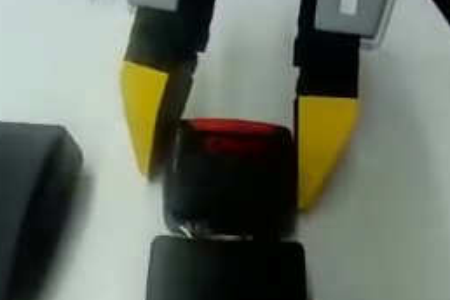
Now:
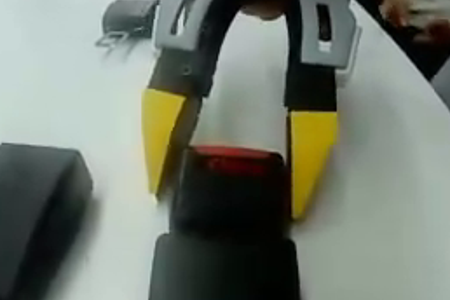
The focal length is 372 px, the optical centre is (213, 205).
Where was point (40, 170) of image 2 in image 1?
[24, 152]
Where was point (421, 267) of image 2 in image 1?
[431, 251]
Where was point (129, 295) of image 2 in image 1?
[127, 285]
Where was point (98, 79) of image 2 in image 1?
[86, 26]
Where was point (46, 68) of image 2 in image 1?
[30, 16]
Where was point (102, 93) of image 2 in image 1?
[90, 43]
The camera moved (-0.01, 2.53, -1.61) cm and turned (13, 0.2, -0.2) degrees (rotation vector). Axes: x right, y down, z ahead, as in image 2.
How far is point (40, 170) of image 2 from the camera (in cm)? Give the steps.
Same point in image 1: (24, 152)
Lens distortion: too large to triangulate
Depth by eye ≈ 15.3 cm
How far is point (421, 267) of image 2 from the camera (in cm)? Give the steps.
Same point in image 1: (431, 251)
Lens distortion: too large to triangulate
Depth by eye ≈ 16.1 cm
